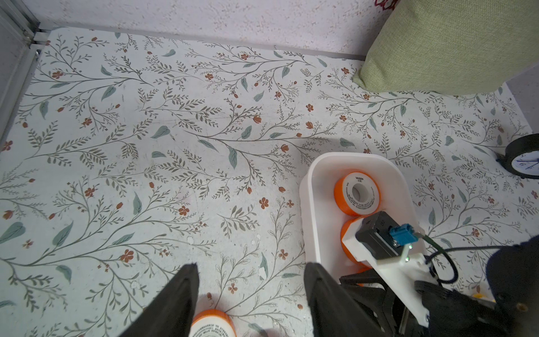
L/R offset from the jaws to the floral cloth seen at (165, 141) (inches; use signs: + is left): 6.0
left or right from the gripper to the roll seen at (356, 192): right
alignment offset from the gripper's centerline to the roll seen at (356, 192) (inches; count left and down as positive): -6.7, 3.7
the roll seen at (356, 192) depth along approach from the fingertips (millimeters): 207
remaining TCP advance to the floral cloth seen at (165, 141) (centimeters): 23.8
